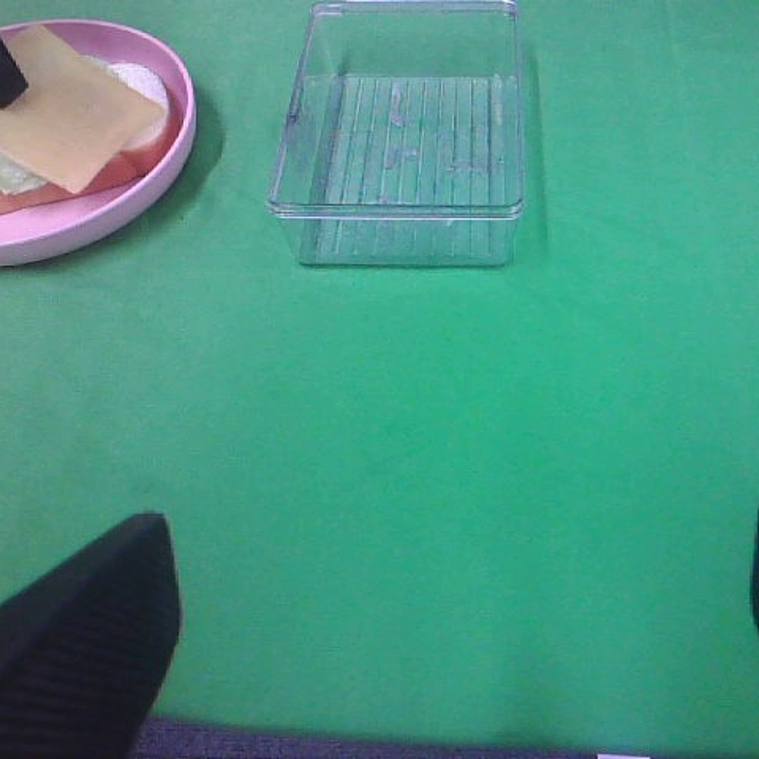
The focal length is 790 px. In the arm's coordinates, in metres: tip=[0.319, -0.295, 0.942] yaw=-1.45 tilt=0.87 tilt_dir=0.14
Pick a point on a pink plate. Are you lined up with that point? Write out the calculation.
Pink plate: at (37, 233)
Spot straight below the gripper: (450, 699)
Gap right in the image ≈ -0.220 m
Gap up in the image ≈ 0.229 m
Image right, in the arm's axes = (cos(yaw), sin(yaw)) = (cos(-1.45), sin(-1.45)) = (0.121, -0.993)
Image up, in the arm's axes = (-sin(yaw), cos(yaw)) = (0.993, 0.121)
Move = gap right × image right + gap up × image up = -0.220 × (0.121, -0.993) + 0.229 × (0.993, 0.121) = (0.201, 0.246) m
Goal = tip + move = (0.319, -0.295) + (0.201, 0.246) = (0.520, -0.049) m
Length of the move = √(0.201² + 0.246²) = 0.318 m
Lined up (within 0.02 m)? 0.318 ≥ 0.02, so no
